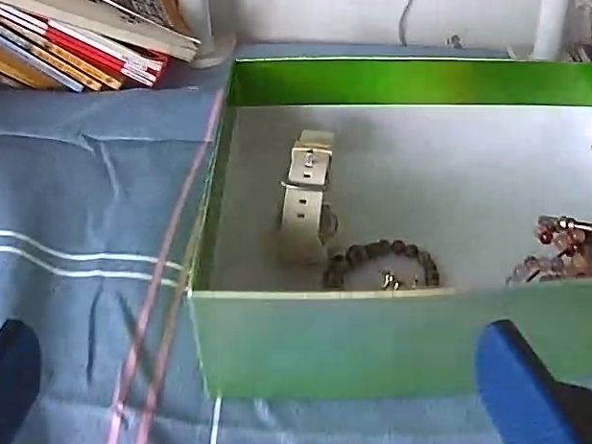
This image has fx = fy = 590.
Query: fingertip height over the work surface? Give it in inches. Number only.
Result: 5.2
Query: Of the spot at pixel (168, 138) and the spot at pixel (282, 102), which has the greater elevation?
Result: spot at pixel (282, 102)
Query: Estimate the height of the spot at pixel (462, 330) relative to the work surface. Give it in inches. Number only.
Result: 2.0
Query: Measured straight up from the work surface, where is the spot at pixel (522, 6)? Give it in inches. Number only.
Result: 1.2
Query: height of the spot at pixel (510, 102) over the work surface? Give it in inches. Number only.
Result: 1.6
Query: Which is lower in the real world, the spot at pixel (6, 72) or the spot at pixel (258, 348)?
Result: spot at pixel (6, 72)
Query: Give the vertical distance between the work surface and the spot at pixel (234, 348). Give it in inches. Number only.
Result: 1.6
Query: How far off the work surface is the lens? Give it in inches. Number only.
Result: 9.3
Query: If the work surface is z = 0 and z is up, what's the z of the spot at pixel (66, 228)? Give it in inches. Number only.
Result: 0.0
